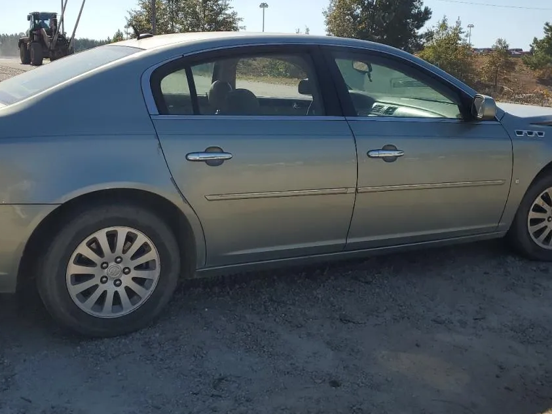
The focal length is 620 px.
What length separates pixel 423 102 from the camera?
163 inches

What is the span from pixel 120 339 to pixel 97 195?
0.76m

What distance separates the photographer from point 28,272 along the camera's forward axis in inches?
123

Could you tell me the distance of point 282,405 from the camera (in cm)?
271

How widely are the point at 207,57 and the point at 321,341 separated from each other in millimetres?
1668

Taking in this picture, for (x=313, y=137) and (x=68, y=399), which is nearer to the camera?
(x=68, y=399)

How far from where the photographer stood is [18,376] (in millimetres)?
2822

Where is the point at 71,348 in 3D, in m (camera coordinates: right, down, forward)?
(-1.02, 0.71, 3.08)

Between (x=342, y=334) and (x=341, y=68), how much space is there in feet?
5.23

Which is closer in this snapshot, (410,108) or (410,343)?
(410,343)

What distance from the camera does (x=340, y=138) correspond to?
3587 millimetres

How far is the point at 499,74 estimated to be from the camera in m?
29.7

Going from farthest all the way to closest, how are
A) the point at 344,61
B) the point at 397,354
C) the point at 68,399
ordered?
the point at 344,61 → the point at 397,354 → the point at 68,399

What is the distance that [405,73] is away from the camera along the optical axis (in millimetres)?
4010

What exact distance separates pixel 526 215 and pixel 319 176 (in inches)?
68.9

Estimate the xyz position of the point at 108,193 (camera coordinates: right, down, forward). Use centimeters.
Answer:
(-84, -7, 308)

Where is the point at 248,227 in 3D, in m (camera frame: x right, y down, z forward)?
(-0.15, 0.11, 3.42)

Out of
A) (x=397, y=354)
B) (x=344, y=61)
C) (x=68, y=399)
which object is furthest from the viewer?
(x=344, y=61)

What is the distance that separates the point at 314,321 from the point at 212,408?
3.27 feet

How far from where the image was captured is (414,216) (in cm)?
392

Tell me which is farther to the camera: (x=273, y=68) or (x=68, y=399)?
(x=273, y=68)

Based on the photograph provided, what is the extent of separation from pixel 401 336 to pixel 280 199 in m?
0.98

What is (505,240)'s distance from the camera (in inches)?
181
